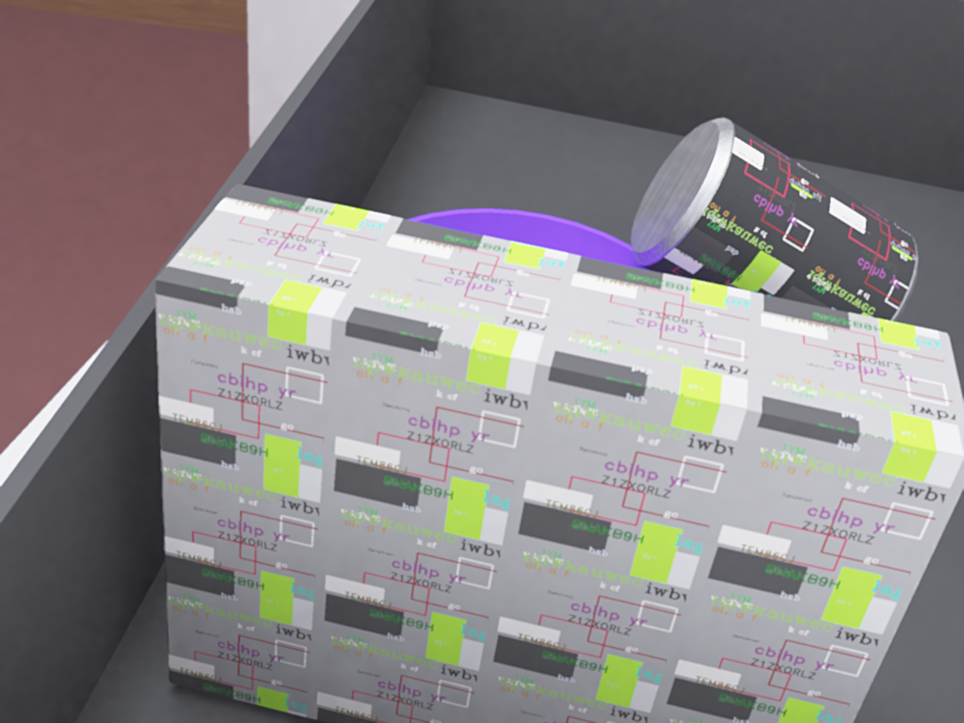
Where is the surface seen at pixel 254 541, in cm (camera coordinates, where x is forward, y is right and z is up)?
(37.3, -7.0, -5.5)

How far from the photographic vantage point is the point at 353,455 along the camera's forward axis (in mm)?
346

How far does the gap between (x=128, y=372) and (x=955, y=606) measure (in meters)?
0.337

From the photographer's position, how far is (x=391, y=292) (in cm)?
33.5

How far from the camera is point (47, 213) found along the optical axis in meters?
2.229

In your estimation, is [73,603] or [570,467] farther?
[73,603]

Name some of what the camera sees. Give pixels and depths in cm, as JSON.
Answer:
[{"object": "box", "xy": [531, 479], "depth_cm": 33.8}]

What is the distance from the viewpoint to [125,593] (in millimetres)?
431

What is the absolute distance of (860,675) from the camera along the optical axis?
35.4 centimetres

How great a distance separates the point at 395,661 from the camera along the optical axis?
39.1 centimetres

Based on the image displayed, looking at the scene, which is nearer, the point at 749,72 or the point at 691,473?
the point at 691,473

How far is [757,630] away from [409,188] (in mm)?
399

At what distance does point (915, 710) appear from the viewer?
0.451m

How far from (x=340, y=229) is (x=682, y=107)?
45.1cm

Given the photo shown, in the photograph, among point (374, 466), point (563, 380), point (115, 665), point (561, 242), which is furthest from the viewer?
point (561, 242)

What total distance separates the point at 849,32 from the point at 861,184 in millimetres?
94

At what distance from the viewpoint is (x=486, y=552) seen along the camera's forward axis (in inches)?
14.03

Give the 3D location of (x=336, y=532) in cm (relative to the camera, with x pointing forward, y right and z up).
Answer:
(36.4, -4.4, -5.1)
